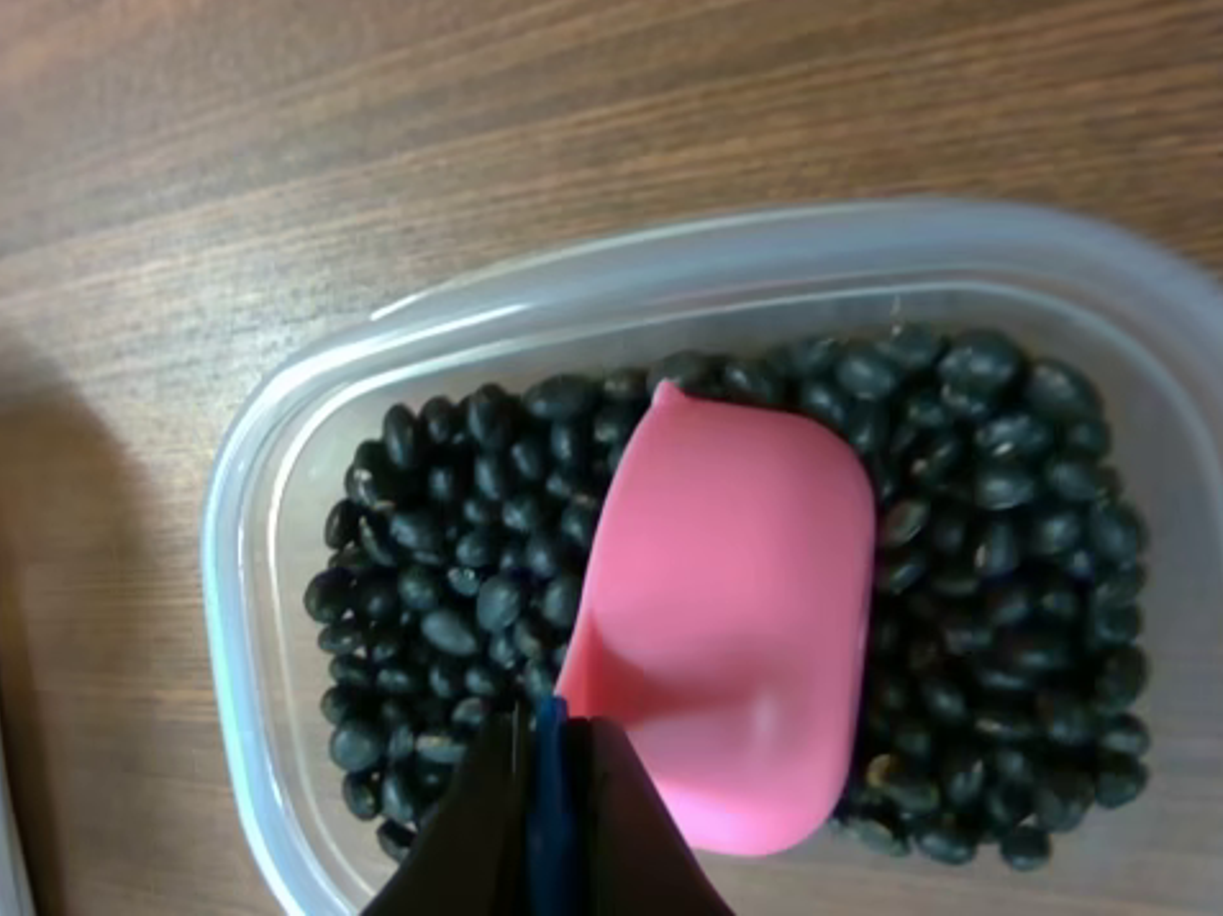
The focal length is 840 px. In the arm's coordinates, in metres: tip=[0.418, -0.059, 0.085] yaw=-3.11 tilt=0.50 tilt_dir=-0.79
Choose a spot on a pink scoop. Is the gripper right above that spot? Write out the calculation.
Pink scoop: at (724, 617)
Where the gripper would land: (614, 685)
Error right in the image ≈ 0.014 m
Error up in the image ≈ 0.009 m
Image right, in the arm's axes = (cos(yaw), sin(yaw)) = (cos(-3.11), sin(-3.11)) = (-1.000, -0.032)
Image up, in the arm's axes = (-sin(yaw), cos(yaw)) = (0.032, -1.000)
Move = error right * image right + error up * image up = 0.014 * (-1.000, -0.032) + 0.009 * (0.032, -1.000) = (-0.014, -0.009) m
New position = tip + move = (0.418, -0.059) + (-0.014, -0.009) = (0.404, -0.068) m
Distance to move = sqrt((-0.014)^2 + (-0.009)^2) = 0.017 m
Lined up (within 0.02 m)? 0.017 < 0.02, so yes
